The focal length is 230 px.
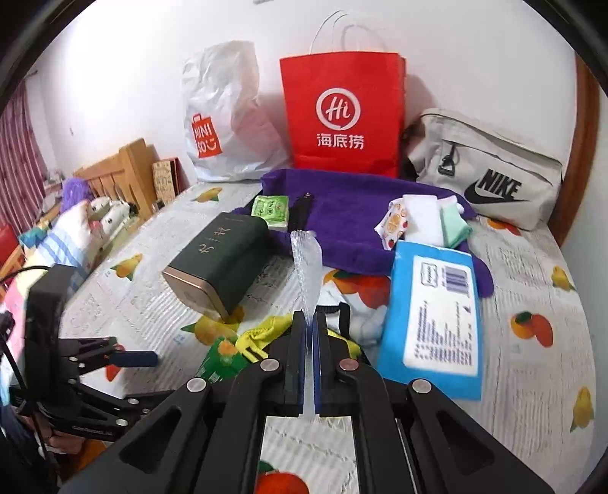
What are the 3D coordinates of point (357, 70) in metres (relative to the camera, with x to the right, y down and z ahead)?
(0.085, -0.327, 0.302)

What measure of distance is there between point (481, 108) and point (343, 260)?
481 mm

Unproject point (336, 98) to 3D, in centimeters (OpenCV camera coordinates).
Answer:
(5.1, -29.2, 35.5)

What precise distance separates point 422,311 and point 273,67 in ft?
2.001

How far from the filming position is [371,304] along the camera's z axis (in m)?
0.250

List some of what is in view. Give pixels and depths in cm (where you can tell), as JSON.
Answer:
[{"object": "table", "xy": [532, 274]}, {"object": "paper bag", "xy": [342, 110], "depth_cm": 36.7}, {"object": "wall", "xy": [475, 57]}, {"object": "tin", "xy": [220, 262], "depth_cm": 22.8}, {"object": "purple towel", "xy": [353, 213], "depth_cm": 37.4}, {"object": "wipes pack", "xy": [437, 312], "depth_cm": 16.8}]

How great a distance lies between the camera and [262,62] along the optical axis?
1.414 feet

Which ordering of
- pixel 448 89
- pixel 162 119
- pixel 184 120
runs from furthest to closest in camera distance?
pixel 162 119 → pixel 184 120 → pixel 448 89

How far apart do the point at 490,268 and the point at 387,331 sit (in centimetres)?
23.3

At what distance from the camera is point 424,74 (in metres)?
0.339

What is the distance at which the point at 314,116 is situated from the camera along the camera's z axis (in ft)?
1.303

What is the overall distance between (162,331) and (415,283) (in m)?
0.286

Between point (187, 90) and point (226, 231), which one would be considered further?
point (187, 90)

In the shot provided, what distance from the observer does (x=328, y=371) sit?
7.6cm

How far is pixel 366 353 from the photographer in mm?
208

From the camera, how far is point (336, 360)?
0.269 feet

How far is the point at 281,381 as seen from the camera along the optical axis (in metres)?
0.073

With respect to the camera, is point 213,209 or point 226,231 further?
point 213,209
